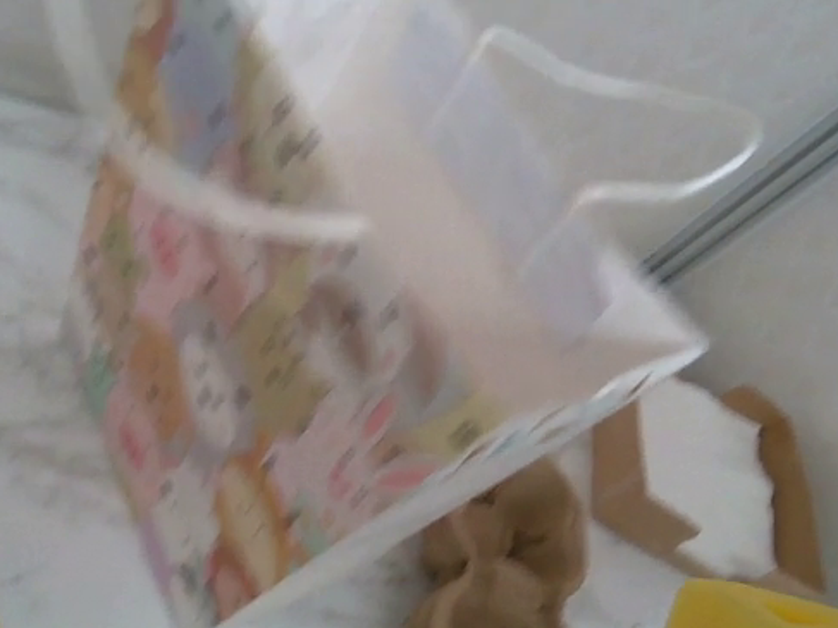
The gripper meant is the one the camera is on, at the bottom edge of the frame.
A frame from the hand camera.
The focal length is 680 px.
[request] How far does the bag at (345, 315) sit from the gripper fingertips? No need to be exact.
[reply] 11 centimeters
